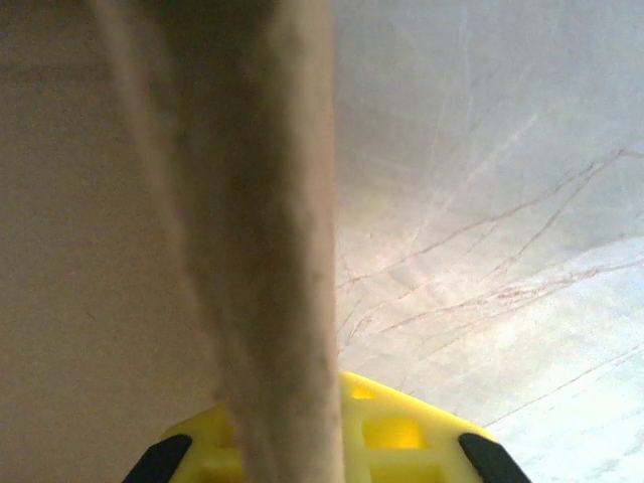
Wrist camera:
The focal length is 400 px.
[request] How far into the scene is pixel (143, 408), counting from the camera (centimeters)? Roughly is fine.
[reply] 16
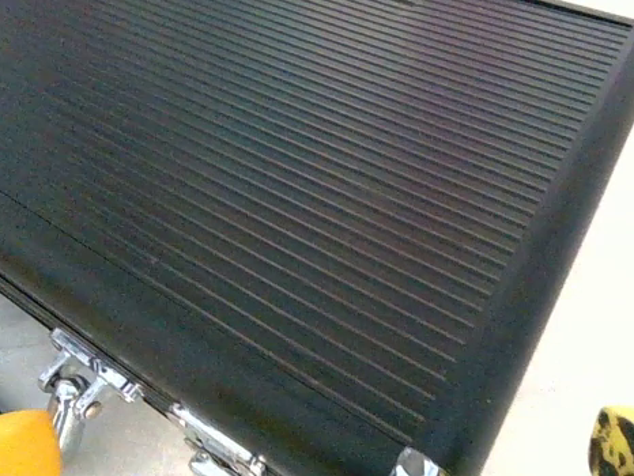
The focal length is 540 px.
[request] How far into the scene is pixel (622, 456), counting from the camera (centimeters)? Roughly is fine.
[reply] 9
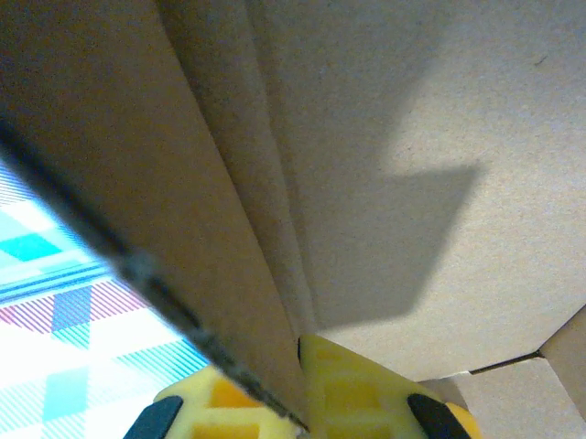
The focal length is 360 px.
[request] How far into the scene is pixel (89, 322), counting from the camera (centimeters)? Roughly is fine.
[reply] 77
